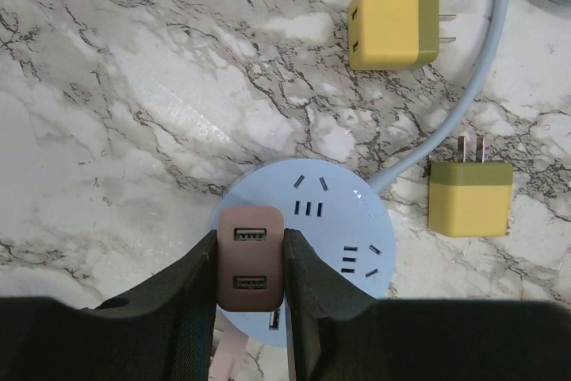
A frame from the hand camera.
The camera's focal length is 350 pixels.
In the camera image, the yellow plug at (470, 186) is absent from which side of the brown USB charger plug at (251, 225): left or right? left
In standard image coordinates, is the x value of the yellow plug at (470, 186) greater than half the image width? yes
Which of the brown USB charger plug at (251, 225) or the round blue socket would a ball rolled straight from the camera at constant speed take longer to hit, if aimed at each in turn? the round blue socket
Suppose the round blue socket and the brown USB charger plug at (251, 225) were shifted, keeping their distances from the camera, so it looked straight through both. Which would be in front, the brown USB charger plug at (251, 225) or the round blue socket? the brown USB charger plug
